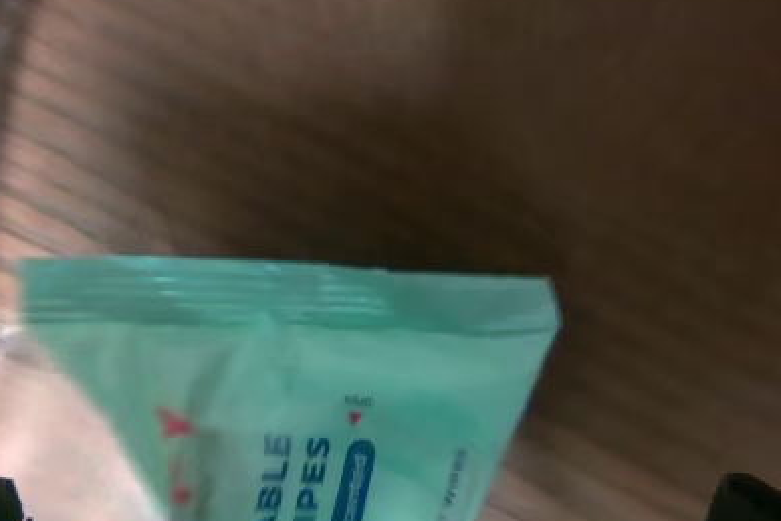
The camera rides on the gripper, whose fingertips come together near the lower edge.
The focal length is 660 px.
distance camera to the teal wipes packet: 4 inches
